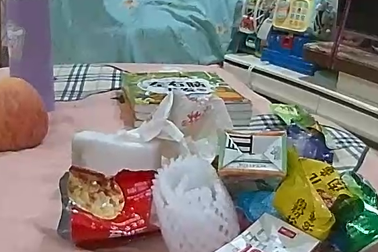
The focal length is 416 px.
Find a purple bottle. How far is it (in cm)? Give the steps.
Pixel: (28, 40)
Endpoints: (4, 44), (51, 41)
Apparent size = √((51 − 4)² + (44 − 41)²) = 47 px
Actual size ≈ 6.3 cm
Distance from the camera = focal length × actual size ÷ apparent size = 416 × 6.3 ÷ 47 = 55.8 cm
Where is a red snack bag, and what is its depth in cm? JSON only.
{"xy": [108, 207], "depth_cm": 30.1}
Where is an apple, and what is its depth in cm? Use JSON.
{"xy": [9, 115], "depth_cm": 43.9}
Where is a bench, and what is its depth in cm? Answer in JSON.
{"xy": [24, 228], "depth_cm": 31.8}
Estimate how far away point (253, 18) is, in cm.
178.5
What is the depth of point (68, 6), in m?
2.102
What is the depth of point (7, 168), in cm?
40.9
